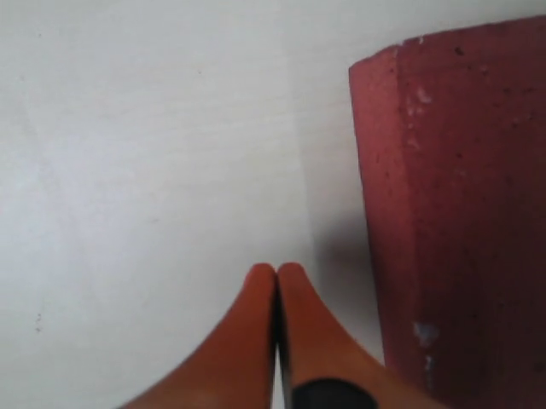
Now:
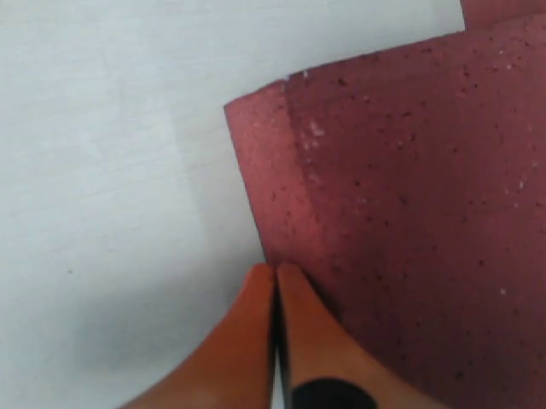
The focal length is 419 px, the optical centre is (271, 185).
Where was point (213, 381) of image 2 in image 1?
on the gripper
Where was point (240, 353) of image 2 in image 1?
on the gripper
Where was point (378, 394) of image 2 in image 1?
on the gripper
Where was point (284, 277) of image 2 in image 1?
on the gripper
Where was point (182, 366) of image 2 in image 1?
on the gripper
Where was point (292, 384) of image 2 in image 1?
on the gripper
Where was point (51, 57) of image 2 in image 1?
out of view
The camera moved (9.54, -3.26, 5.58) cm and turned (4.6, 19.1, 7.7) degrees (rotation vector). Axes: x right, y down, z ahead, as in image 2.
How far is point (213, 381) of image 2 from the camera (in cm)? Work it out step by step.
Match in image 1: it moves with the camera, so can't triangulate
Depth by eye ≈ 6.5 cm
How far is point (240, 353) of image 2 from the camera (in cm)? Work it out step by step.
Match in image 1: it moves with the camera, so can't triangulate
Depth by eye ≈ 7.4 cm
